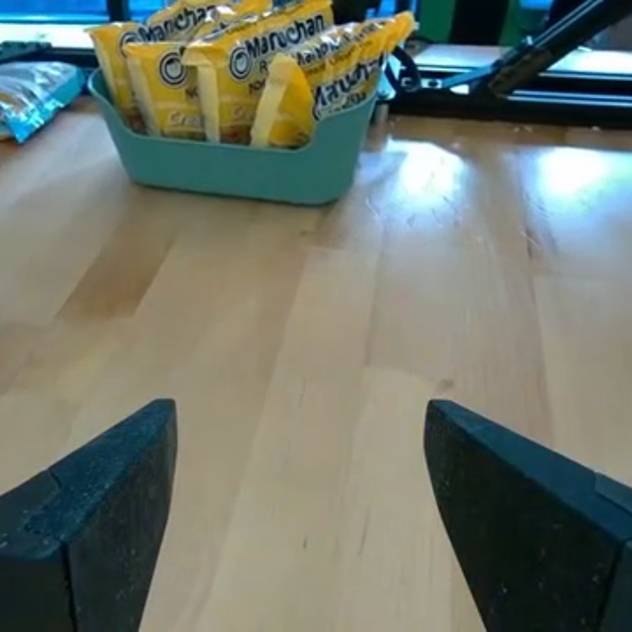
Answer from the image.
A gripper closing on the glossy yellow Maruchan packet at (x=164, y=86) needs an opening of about 4 cm.
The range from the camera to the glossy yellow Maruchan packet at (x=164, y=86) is 39 cm.
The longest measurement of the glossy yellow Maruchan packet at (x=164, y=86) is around 6 cm.
